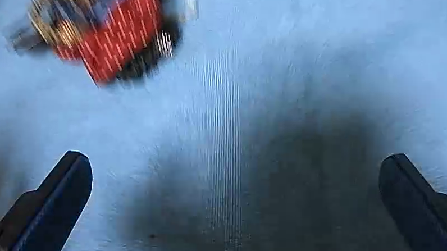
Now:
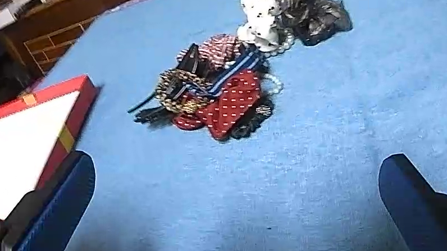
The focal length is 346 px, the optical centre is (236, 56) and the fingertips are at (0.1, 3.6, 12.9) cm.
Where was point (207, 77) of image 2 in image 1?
out of view
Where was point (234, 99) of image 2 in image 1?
[123, 29]
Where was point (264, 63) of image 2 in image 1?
out of view
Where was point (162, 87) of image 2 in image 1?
[36, 5]
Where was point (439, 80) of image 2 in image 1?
[416, 38]
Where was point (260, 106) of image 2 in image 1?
[161, 41]
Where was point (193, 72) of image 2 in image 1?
out of view
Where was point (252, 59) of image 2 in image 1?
out of view
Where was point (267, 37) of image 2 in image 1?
out of view
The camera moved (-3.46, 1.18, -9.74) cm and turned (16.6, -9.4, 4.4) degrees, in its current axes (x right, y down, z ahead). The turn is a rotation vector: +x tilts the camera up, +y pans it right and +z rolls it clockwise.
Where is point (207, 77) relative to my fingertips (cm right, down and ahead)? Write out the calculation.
Match in image 1: out of view, so can't triangulate
Depth by eye ≈ 36.8 cm
Right of the camera = (x - centre x) * depth / focal length = (207 - 236) * 36.8 / 346 = -3.1 cm
Down from the camera = (y - centre y) * depth / focal length = (77 - 56) * 36.8 / 346 = 2.2 cm
From the fingertips = (right, down, depth) - fingertips = (-3.1, 2.2, 36.8) - (0.1, 3.6, 12.9) = (-3.2, -1.4, 23.9) cm
Is that point where the fingertips would close? no
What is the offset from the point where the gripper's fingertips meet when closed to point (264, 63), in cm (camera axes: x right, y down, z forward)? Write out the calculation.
Match in image 1: out of view, so can't triangulate
Depth by eye ≈ 39.5 cm
Right of the camera = (x - centre x) * depth / focal length = (264 - 236) * 39.5 / 346 = 3.2 cm
Down from the camera = (y - centre y) * depth / focal length = (63 - 56) * 39.5 / 346 = 0.8 cm
From the fingertips = (right, down, depth) - fingertips = (3.2, 0.8, 39.5) - (0.1, 3.6, 12.9) = (3.1, -2.8, 26.6) cm
Is that point where the fingertips would close? no
